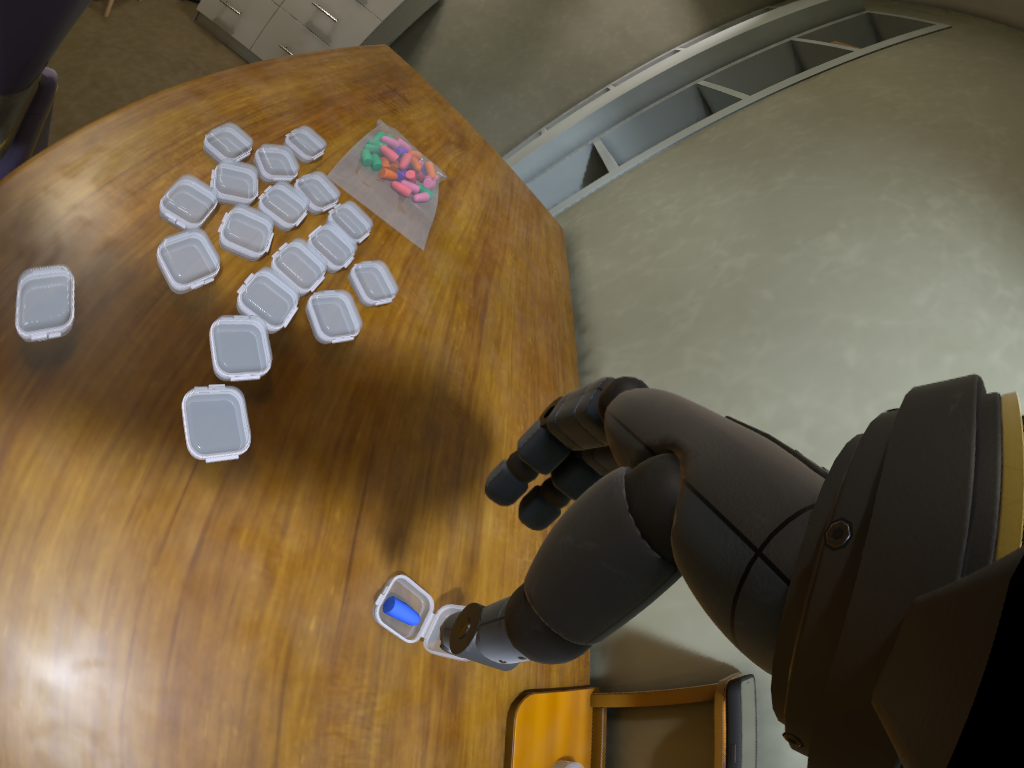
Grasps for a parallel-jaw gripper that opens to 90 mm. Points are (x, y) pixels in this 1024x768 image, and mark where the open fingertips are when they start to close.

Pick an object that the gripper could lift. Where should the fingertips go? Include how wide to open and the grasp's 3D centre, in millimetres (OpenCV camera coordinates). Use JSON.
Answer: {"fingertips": [[391, 637], [406, 587]], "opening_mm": 34, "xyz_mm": [-67, 134, 198]}

